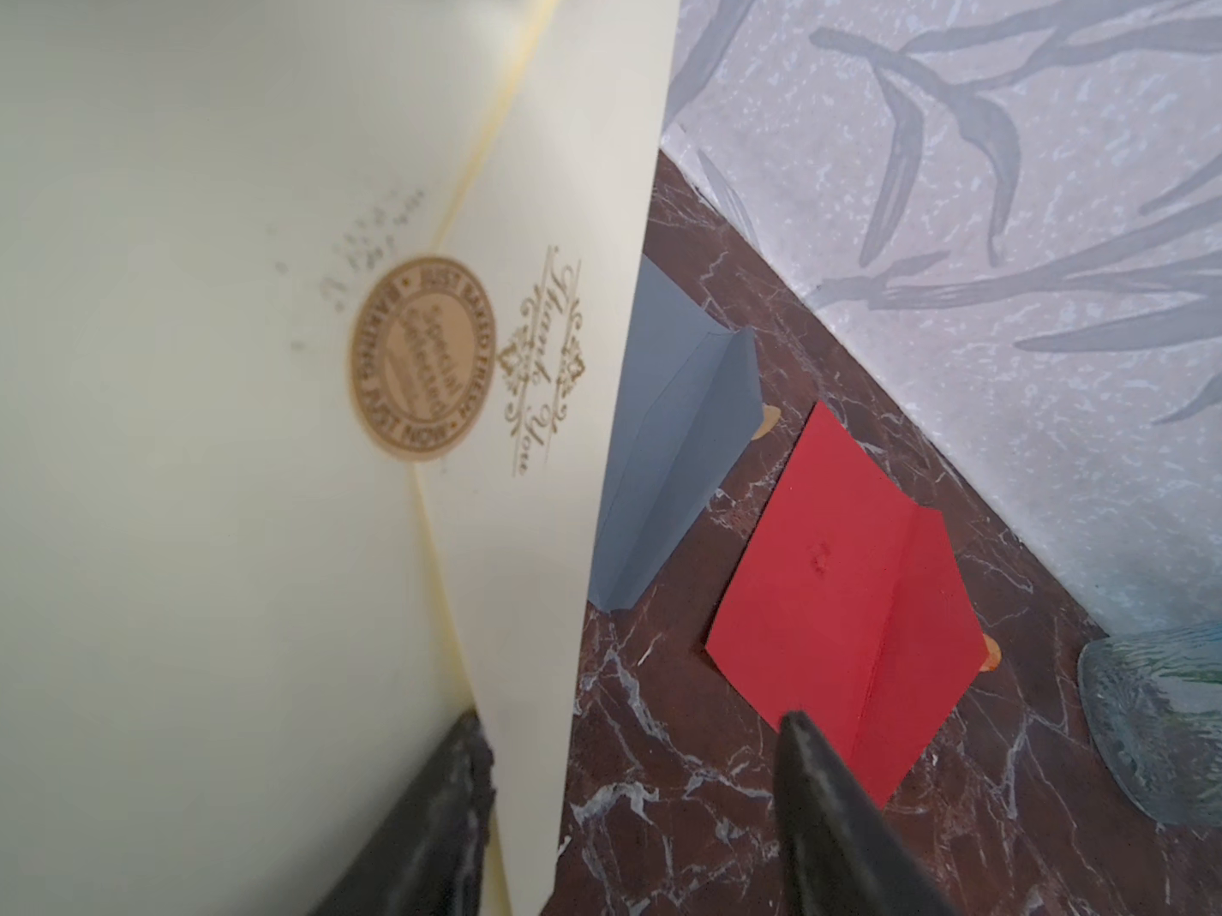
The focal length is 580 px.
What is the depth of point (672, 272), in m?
0.424
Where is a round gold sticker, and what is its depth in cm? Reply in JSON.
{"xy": [417, 303], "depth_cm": 6.9}
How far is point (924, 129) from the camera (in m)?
0.429
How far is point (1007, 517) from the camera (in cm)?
56.0
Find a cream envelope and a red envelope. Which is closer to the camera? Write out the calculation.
Cream envelope: pixel (165, 114), depth: about 5.0 cm
Red envelope: pixel (846, 631), depth: about 36.3 cm
Depths: 5.0 < 36.3
Closer to the camera: cream envelope
